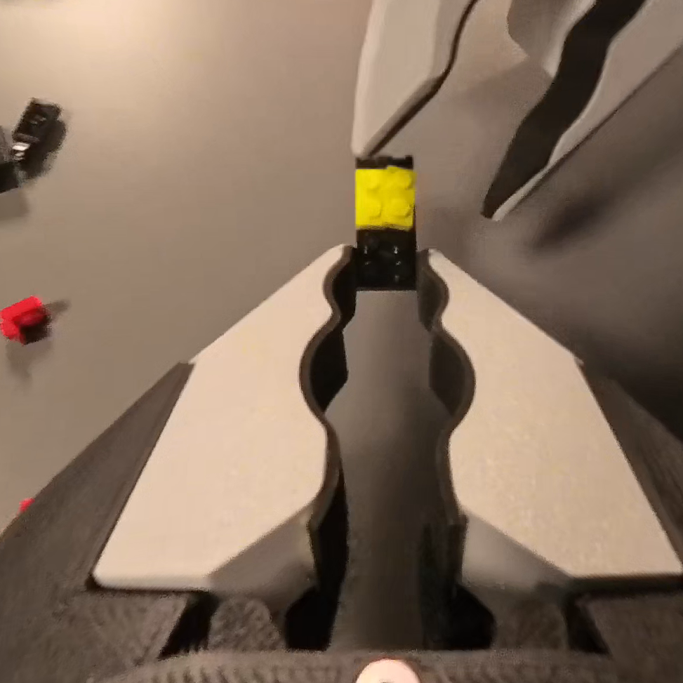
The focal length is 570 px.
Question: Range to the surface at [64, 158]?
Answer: 18.3 centimetres or so.

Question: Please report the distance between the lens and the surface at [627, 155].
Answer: It's roughly 22.9 centimetres from the lens.

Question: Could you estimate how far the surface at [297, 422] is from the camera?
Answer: It's about 8.6 centimetres away.

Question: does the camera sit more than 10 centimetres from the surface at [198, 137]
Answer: yes

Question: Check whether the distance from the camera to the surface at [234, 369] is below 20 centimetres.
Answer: yes

